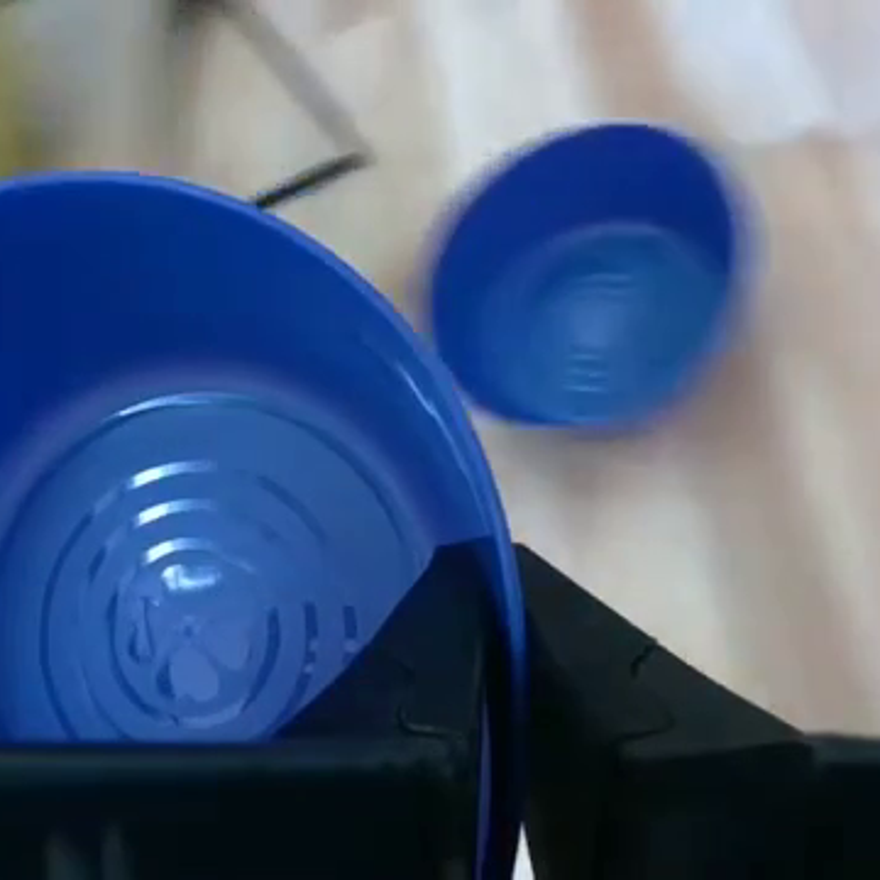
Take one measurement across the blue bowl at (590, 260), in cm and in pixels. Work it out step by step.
Physical span ≈ 11.2 cm
Opposite edges: (587, 128), (587, 424)
Span in the image = 424 - 128 = 296 px
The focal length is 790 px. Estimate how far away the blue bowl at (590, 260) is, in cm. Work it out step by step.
Depth = focal length · physical span / span in the image = 790 · 11.2 / 296 = 29.9 cm
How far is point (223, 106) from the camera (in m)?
0.49
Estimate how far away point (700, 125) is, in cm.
32.7
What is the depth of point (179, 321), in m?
0.13
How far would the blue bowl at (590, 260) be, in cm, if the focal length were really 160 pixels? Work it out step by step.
Depth = focal length · physical span / span in the image = 160 · 11.2 / 296 = 6.1 cm
